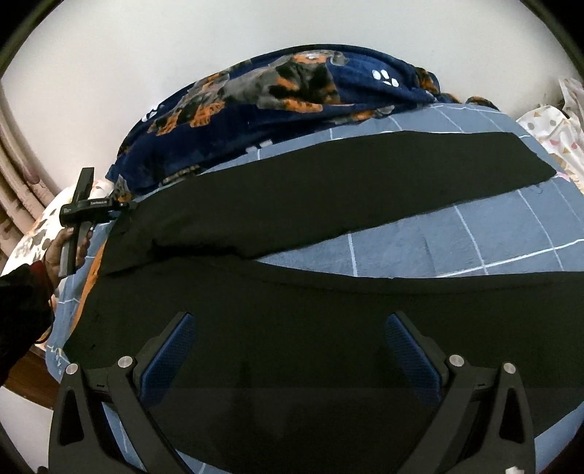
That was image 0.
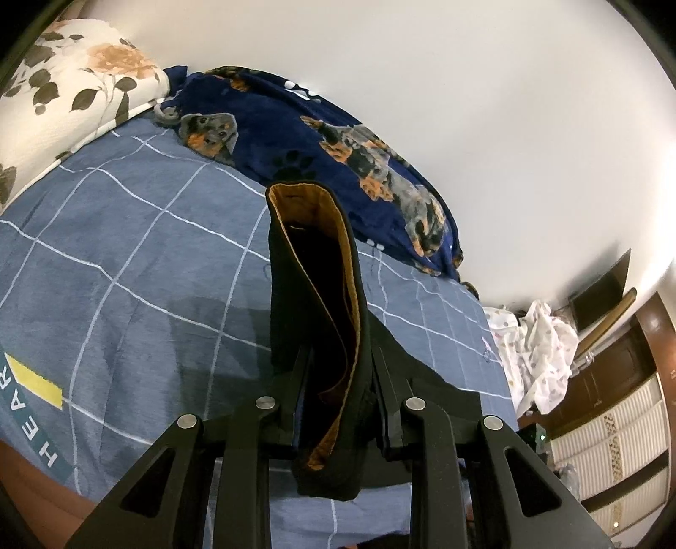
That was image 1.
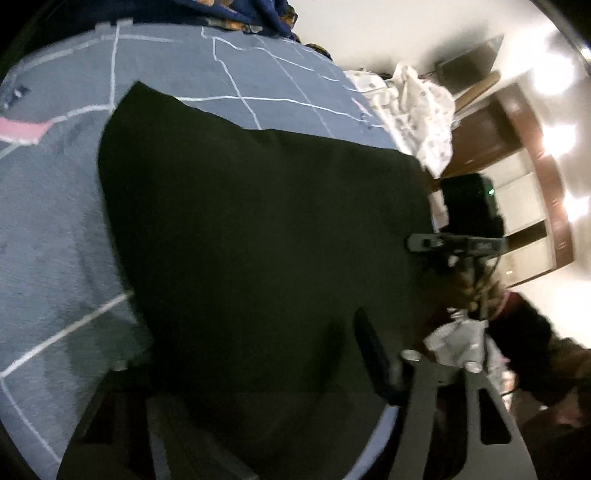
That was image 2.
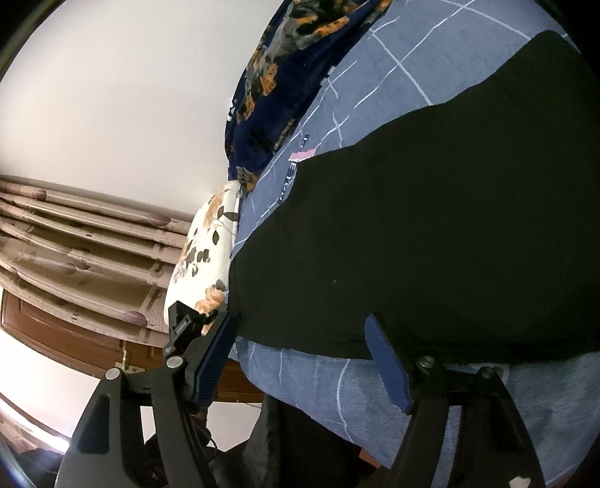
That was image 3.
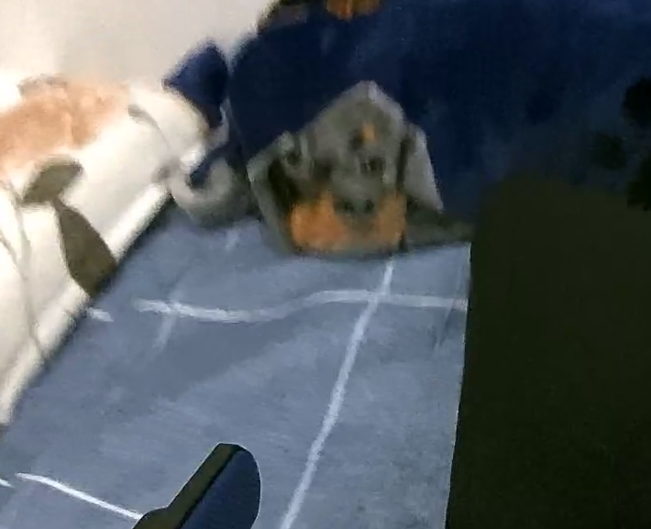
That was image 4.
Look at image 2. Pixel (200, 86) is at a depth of 6 in.
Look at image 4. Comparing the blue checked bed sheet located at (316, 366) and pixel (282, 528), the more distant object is the blue checked bed sheet located at (316, 366).
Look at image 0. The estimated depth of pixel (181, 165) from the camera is 15 in.
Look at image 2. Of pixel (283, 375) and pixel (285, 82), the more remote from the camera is pixel (285, 82).
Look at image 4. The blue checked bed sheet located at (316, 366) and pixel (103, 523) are 5 in apart.
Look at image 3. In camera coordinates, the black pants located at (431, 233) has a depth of 5 in.
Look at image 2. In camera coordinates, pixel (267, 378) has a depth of 4 in.
